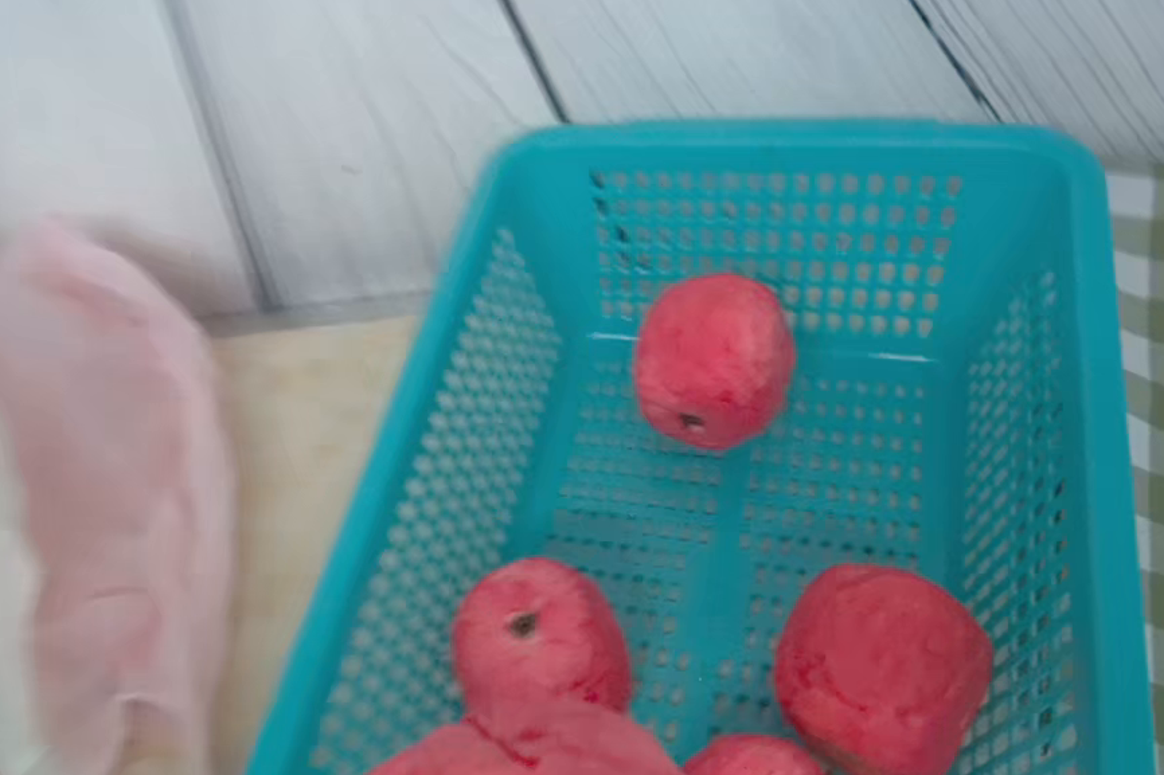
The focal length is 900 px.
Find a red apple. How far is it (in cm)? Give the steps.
Location: (718, 341)
Edges: (638, 341), (790, 379)
Size in pixels = √((790 − 638)² + (379 − 341)²) = 157 px
True size ≈ 6.6 cm
Distance = focal length × true size ÷ size in pixels = 900 × 6.6 ÷ 157 = 37.8 cm
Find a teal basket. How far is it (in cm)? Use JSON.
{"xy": [942, 453], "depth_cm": 40.5}
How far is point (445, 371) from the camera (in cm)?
35.4
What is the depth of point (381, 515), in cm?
32.1
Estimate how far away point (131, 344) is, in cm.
46.7
